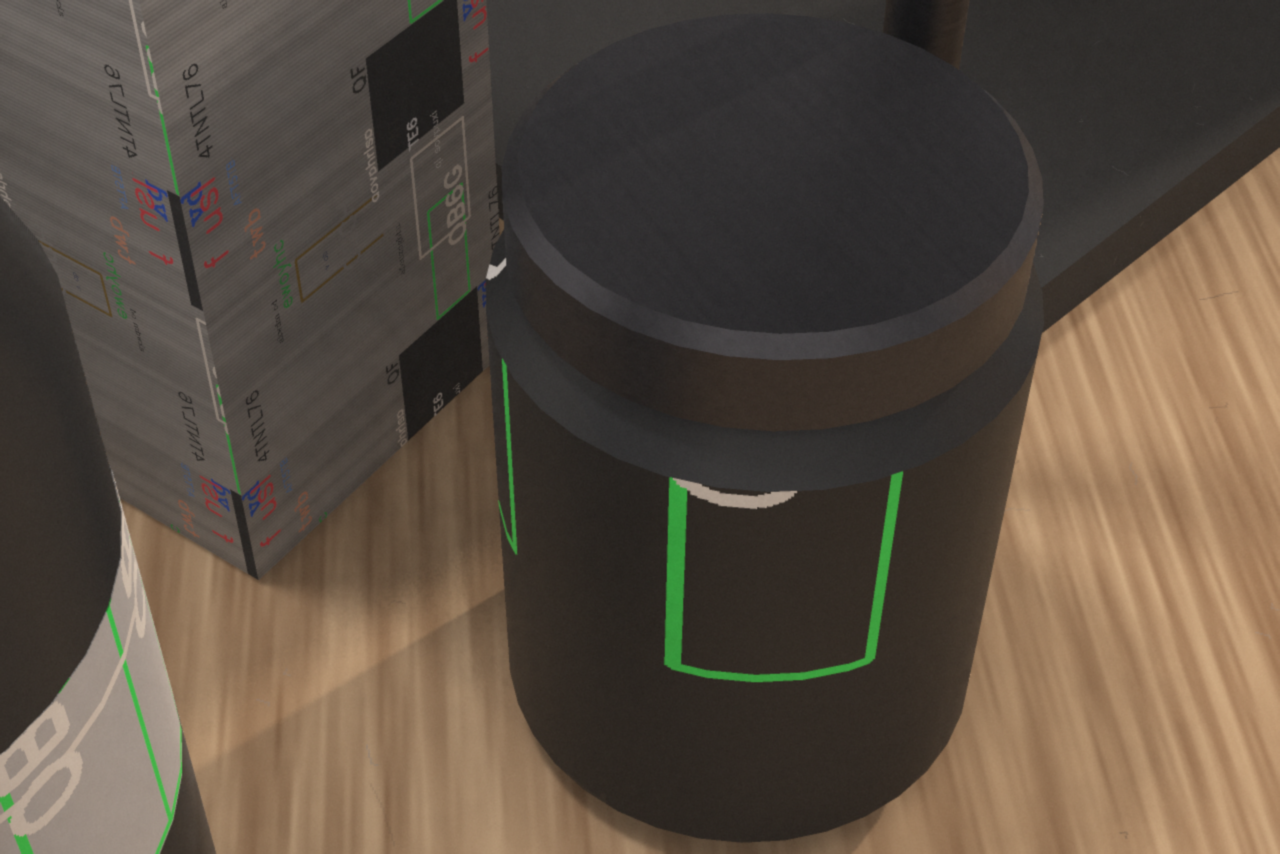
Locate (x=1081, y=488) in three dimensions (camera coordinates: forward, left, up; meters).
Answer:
(0.330, -0.074, -0.010)

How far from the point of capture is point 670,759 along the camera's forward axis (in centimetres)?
26.4

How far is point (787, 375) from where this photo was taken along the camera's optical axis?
0.701 feet

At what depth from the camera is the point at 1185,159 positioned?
1.216 ft

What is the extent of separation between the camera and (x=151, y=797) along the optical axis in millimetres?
181

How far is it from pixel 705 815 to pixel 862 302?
8.9 centimetres

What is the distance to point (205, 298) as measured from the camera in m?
0.272

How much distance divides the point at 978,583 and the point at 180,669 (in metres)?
0.124

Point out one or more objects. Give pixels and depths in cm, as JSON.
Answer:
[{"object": "jar", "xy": [756, 414], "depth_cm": 21.8}]

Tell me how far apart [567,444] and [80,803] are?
0.081m

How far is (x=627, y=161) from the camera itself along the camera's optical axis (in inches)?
9.14

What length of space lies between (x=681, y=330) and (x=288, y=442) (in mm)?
109

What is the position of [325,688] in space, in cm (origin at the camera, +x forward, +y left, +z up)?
(30.1, 4.8, -4.0)

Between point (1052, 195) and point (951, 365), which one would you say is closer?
point (951, 365)

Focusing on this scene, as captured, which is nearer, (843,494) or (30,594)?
(30,594)

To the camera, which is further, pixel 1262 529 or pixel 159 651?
pixel 1262 529

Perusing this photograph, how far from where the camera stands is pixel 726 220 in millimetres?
225

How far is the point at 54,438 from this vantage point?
0.149 meters
